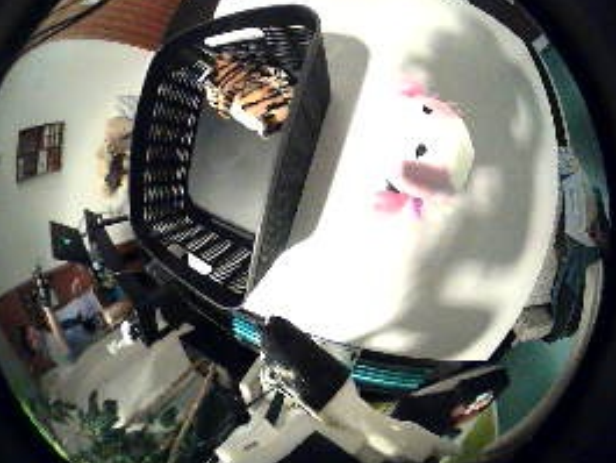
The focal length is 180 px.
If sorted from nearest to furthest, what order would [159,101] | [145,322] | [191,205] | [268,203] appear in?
[268,203], [159,101], [191,205], [145,322]

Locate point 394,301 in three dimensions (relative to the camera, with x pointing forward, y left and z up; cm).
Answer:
(28.0, -15.1, -12.1)

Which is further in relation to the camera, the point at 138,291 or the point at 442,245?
the point at 138,291

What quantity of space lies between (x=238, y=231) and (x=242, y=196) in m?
0.071

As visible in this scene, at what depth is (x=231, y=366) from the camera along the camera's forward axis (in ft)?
3.500

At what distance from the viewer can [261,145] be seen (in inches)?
10.39

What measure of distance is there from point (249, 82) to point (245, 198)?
19.0 cm

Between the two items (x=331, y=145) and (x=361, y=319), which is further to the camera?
(x=361, y=319)

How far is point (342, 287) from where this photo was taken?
0.300m

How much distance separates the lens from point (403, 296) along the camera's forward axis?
0.896 ft

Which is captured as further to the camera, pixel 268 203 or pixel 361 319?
pixel 361 319

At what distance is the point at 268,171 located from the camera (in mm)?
273

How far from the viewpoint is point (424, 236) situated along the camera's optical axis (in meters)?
0.241

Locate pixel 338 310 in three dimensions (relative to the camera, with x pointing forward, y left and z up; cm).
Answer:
(31.4, -5.9, -14.8)

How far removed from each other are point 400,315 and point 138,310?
95.5 cm

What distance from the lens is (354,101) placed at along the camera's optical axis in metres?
0.217

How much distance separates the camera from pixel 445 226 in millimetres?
228

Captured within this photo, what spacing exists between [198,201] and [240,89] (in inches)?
9.84

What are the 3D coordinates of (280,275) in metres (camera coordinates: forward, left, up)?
(0.330, 0.053, -0.086)

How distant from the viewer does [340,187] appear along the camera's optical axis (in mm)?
259

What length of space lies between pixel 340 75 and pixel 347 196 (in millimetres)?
193

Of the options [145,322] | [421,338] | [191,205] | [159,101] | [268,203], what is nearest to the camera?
[268,203]

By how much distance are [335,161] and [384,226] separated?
4.80 inches
